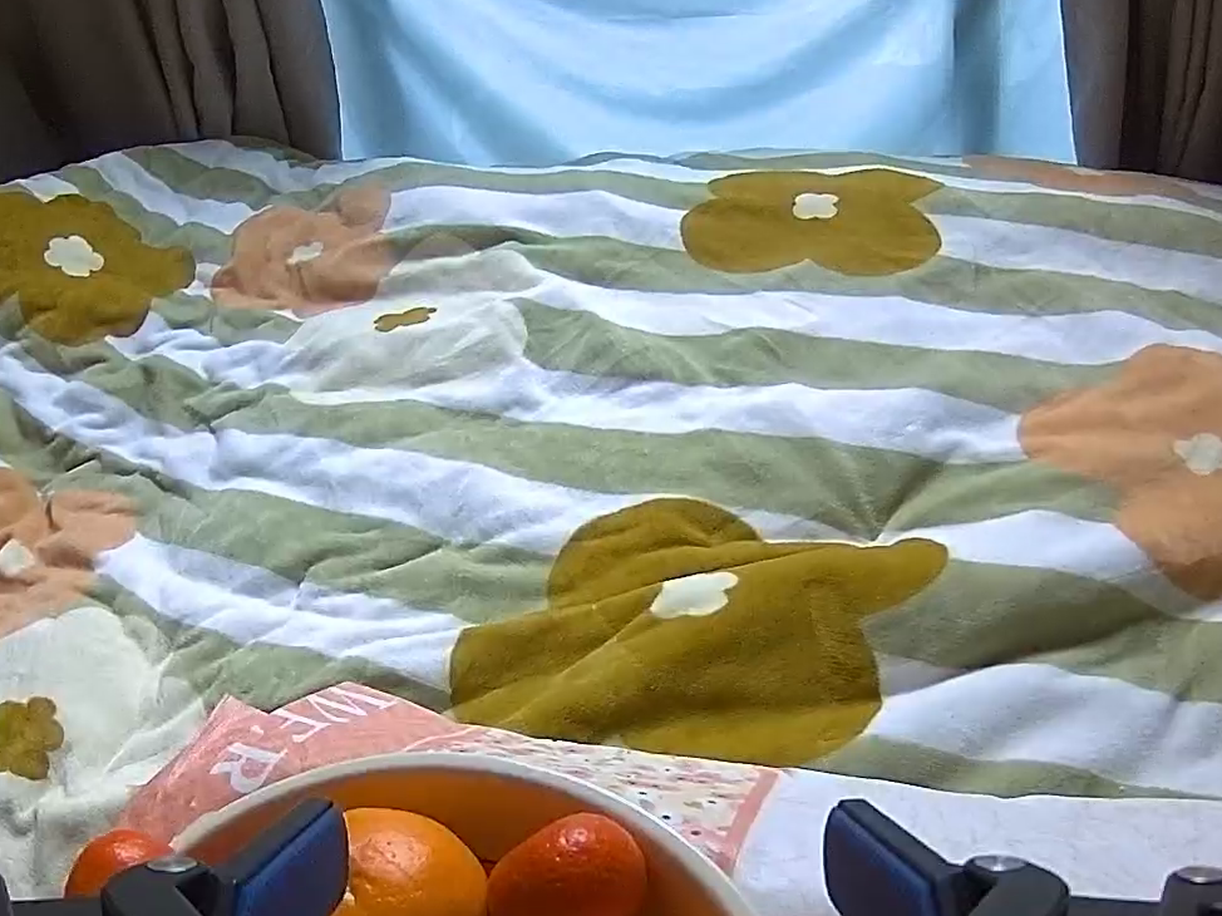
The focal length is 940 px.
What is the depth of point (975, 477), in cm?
61.7
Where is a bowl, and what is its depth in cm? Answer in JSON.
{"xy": [700, 871], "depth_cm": 21.4}
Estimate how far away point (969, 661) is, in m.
0.507
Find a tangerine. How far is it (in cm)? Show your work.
Location: (568, 884)
Opposite edges: (488, 910), (647, 859)
Span in pixels = √((647 - 488)² + (910 - 859)²) = 167 px
Physical span ≈ 3.9 cm
Distance = focal length · physical span / span in pixels = 940 · 3.9 / 167 = 22.0 cm
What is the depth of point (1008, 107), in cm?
115.2
